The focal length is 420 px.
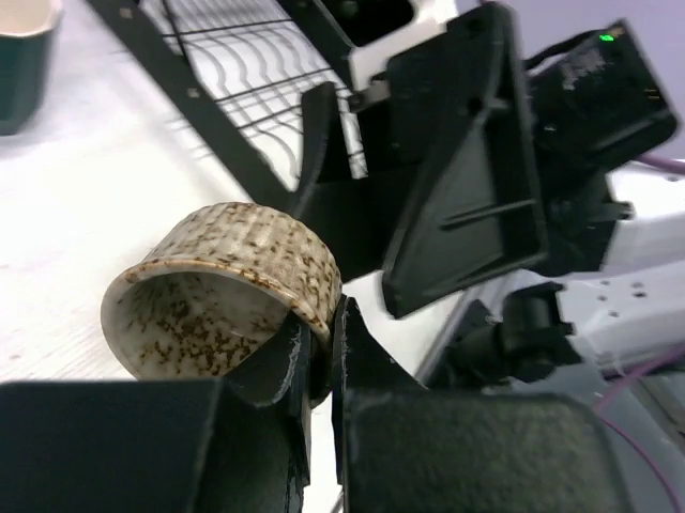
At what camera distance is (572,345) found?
387 mm

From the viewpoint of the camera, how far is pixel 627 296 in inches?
14.61

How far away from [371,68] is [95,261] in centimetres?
25.9

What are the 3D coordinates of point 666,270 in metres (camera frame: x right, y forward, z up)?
(0.275, 0.358, -0.009)

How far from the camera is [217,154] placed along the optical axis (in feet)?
1.330

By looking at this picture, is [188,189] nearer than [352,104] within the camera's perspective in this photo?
No

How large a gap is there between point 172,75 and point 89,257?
0.185 m

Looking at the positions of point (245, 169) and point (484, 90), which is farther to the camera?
point (245, 169)

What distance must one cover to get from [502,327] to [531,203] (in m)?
0.315

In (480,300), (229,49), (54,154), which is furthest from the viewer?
(480,300)

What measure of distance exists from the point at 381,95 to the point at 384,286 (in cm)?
11.9

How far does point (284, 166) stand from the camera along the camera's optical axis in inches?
18.50

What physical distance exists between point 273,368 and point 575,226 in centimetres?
23.8

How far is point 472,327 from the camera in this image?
1.814 ft

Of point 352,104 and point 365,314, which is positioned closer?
point 352,104

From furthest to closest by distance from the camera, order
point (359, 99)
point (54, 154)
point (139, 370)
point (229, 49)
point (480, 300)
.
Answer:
point (480, 300)
point (229, 49)
point (54, 154)
point (359, 99)
point (139, 370)

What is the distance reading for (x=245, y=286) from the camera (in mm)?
149

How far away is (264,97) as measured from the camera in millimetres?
499

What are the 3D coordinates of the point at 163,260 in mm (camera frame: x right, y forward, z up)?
(-48, 107, 0)

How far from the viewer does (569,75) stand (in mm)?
213

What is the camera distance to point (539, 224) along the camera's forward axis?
163 millimetres

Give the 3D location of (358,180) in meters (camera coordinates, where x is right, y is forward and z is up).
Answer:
(0.004, 0.211, 0.040)

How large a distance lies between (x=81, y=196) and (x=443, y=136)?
1.042ft
